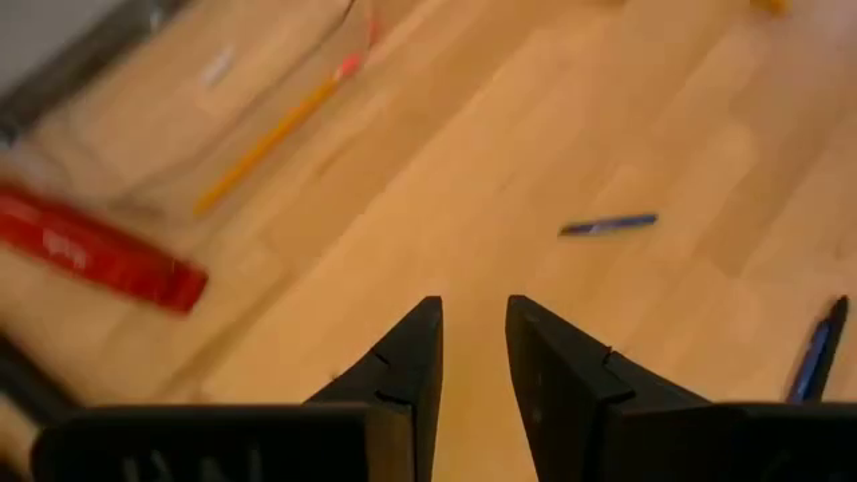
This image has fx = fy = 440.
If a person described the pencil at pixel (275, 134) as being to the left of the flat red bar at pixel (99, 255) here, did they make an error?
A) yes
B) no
A
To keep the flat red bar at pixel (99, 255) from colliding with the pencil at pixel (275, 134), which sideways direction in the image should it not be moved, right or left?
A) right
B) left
A
